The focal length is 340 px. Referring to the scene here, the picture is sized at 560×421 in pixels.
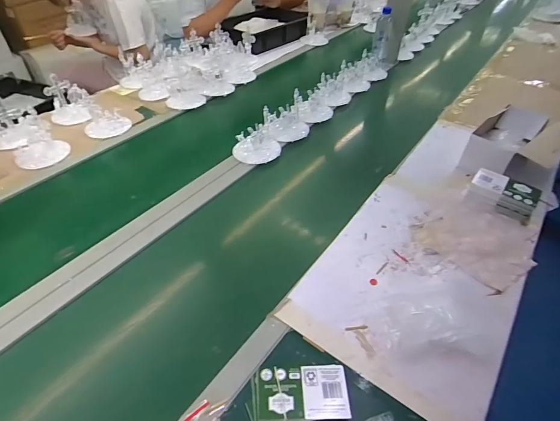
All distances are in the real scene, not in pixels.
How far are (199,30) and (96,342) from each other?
1299 millimetres

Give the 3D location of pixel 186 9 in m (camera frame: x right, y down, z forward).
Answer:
(-0.403, -0.867, 1.485)

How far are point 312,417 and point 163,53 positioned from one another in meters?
1.308

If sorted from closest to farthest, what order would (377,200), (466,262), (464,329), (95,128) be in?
(464,329) → (466,262) → (377,200) → (95,128)

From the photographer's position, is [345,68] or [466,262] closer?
[466,262]

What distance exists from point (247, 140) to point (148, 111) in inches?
17.93

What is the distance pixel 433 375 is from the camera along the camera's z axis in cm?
52.0

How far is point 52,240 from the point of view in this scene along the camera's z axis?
71.4 cm

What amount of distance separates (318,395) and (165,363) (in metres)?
0.248

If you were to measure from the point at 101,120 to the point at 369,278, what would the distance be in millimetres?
898

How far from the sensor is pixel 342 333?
1.883 feet

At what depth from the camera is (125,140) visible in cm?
100.9

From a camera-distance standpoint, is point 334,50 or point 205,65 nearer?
point 205,65

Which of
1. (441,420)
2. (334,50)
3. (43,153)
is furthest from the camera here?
(334,50)

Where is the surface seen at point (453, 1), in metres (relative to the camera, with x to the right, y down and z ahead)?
(0.900, -1.085, 1.782)

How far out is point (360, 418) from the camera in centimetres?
46.8

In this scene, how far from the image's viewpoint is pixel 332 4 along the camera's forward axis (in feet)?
5.513

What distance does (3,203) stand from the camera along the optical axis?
67.6cm

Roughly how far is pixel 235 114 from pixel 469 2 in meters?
1.697

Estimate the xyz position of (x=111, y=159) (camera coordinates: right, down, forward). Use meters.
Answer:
(-0.462, -0.139, 0.938)

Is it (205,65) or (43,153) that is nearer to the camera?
(43,153)

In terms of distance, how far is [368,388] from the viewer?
0.506m

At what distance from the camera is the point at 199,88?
3.837ft
